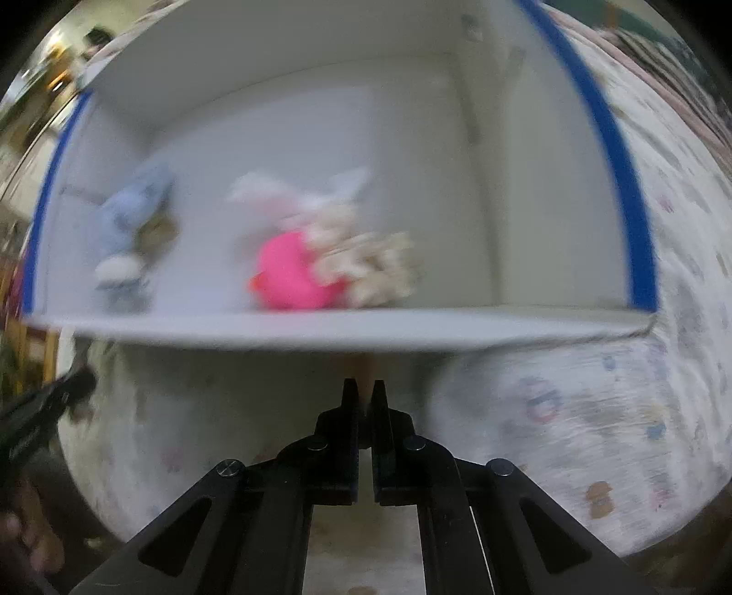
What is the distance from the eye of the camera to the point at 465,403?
12.7 cm

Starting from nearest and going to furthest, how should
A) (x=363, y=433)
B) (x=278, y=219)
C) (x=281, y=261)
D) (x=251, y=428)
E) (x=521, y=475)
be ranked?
(x=521, y=475) → (x=363, y=433) → (x=281, y=261) → (x=251, y=428) → (x=278, y=219)

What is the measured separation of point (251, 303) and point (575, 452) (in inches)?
8.41

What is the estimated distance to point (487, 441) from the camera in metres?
0.121

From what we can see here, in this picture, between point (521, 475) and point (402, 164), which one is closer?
point (521, 475)

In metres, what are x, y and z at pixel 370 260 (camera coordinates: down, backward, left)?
(-0.025, -0.125, -0.003)

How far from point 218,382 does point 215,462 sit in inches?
2.08

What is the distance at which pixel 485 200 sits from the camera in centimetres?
14.7

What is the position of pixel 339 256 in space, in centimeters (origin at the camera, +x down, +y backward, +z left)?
(-2.7, -12.2, 1.1)

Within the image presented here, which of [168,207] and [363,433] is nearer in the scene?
[363,433]

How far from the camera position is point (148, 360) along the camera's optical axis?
17.1cm

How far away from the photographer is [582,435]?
0.368 feet

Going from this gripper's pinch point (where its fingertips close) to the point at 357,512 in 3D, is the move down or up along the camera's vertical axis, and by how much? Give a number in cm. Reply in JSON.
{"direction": "down", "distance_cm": 6.8}

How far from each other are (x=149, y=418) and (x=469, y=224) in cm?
25.9

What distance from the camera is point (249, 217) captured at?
0.170 metres

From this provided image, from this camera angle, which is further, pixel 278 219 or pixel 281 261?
pixel 278 219

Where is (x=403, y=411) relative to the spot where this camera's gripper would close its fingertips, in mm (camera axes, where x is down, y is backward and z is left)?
(11, -7, -19)

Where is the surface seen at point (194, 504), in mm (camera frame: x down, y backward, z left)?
(46, -49, 42)

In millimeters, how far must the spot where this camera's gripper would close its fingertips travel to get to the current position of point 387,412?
34

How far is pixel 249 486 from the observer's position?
0.206 ft

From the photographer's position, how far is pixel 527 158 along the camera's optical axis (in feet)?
0.344

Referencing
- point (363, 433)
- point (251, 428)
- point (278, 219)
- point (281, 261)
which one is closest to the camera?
point (363, 433)

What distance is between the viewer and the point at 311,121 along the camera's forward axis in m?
0.165

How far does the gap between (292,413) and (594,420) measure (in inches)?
6.87

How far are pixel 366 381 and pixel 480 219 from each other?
11.2 centimetres

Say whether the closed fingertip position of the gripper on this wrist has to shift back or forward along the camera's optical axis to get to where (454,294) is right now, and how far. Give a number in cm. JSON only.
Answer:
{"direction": "forward", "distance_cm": 2.0}

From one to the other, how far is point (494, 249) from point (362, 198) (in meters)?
0.083
